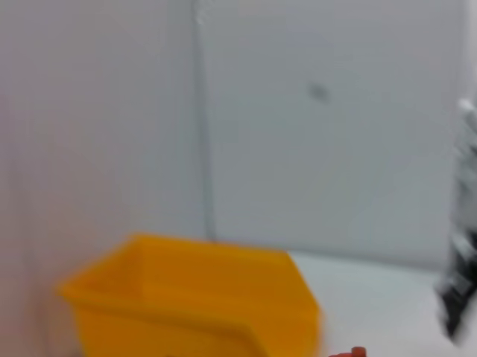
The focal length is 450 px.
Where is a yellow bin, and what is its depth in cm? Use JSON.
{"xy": [194, 300], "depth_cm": 50.5}
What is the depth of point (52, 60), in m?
0.459
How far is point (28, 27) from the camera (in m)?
0.429
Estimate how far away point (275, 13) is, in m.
0.684
